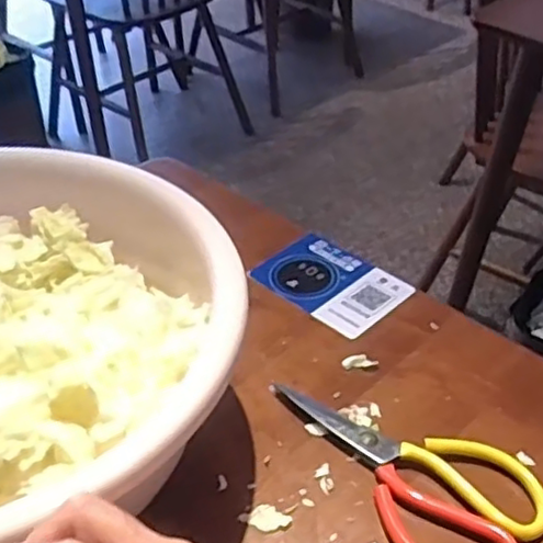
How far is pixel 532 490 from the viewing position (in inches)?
17.79

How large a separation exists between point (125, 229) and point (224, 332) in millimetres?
170

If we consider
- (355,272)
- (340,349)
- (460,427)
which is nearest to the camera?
(460,427)

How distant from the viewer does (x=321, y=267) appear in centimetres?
65.6

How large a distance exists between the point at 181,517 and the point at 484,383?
0.255m

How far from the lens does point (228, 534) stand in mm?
439

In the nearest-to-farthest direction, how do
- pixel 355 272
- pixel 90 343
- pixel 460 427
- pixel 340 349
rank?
pixel 90 343, pixel 460 427, pixel 340 349, pixel 355 272

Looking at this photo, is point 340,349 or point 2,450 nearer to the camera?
point 2,450

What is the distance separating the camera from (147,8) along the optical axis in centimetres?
210.3

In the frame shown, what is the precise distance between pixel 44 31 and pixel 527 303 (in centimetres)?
201.6

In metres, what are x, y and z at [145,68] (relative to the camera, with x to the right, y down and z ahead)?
(-0.445, -0.705, 2.797)

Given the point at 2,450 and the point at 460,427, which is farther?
the point at 460,427

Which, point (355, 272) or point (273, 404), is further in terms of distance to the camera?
point (355, 272)

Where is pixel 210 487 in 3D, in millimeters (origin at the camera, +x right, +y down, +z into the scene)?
(-42, 145, 468)

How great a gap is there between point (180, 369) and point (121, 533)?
0.122m

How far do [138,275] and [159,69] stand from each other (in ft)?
7.851

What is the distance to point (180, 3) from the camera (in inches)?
85.34

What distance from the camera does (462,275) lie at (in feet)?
5.053

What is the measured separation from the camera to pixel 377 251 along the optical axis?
6.573ft

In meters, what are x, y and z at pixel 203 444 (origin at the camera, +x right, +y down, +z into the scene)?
(-0.048, 0.123, 0.498)

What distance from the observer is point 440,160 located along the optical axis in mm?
2472

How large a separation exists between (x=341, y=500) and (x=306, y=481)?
0.092ft

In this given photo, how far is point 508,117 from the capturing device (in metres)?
1.302
